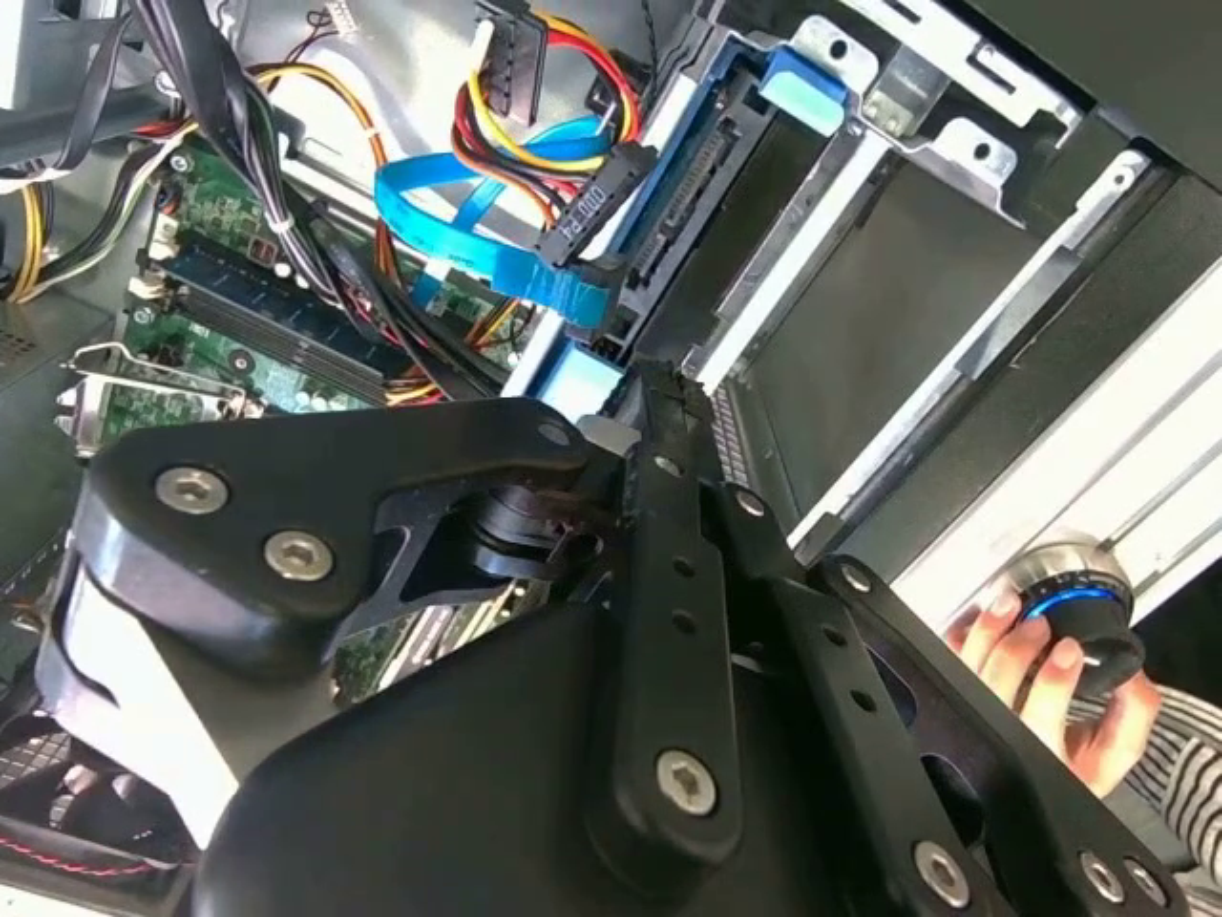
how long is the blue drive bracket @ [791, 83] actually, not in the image around 17mm
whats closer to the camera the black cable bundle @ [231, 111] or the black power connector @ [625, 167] the black power connector
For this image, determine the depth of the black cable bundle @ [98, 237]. around 303mm
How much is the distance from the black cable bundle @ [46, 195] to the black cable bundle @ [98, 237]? around 24mm
